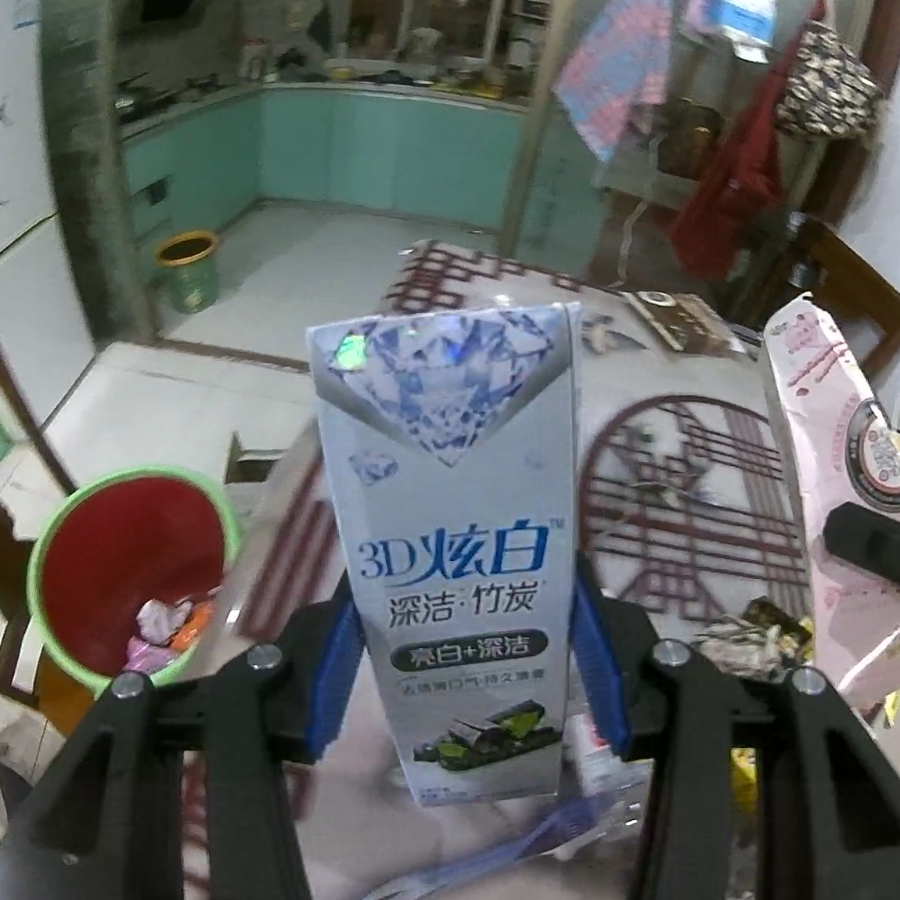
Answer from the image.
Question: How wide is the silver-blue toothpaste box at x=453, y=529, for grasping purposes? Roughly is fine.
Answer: 2 inches

